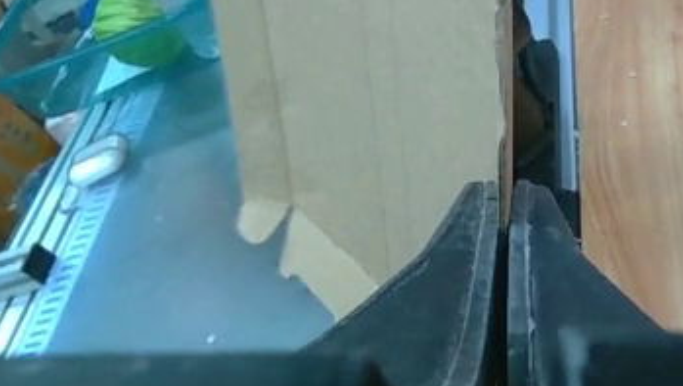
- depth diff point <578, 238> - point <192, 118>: -0.353 m
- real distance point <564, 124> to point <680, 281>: 0.160 m
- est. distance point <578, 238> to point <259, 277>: 0.252 m
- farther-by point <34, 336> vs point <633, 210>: 0.284 m
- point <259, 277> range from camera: 0.658 m
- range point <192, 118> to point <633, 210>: 0.498 m
